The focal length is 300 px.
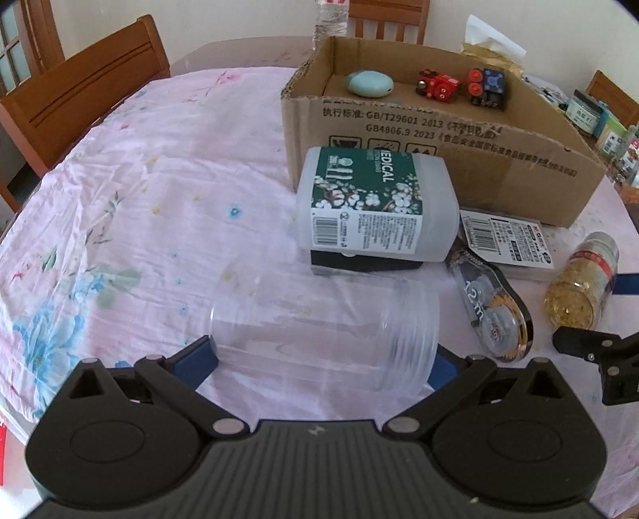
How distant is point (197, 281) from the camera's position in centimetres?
17.2

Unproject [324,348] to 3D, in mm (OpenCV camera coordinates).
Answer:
(3, 33, 119)

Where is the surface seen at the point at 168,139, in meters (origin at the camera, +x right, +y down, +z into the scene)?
(-0.153, -0.134, 0.260)

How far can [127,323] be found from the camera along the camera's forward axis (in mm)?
154

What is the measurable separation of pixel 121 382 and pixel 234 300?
0.061 meters

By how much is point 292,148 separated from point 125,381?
6.33 inches

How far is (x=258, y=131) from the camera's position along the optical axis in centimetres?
26.4

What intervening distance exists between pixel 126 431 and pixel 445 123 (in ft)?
0.649

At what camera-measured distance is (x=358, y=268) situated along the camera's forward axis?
172 mm

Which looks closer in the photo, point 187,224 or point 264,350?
point 264,350

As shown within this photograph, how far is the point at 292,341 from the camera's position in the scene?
12.0 centimetres

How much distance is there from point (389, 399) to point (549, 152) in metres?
0.187

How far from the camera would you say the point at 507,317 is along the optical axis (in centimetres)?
12.1

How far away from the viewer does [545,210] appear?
0.183 meters

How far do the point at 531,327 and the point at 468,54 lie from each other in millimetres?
541

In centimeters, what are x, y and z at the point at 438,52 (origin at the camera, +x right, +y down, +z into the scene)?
(15.8, -27.9, 28.5)

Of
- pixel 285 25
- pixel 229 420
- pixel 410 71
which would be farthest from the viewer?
pixel 285 25

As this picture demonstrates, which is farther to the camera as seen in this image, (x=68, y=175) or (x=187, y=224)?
(x=68, y=175)

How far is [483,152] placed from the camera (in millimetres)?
158

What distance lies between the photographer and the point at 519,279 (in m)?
0.173

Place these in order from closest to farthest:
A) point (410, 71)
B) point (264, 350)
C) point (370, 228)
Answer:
point (264, 350) < point (370, 228) < point (410, 71)

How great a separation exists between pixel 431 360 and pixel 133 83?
667 millimetres

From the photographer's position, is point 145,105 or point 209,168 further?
point 145,105
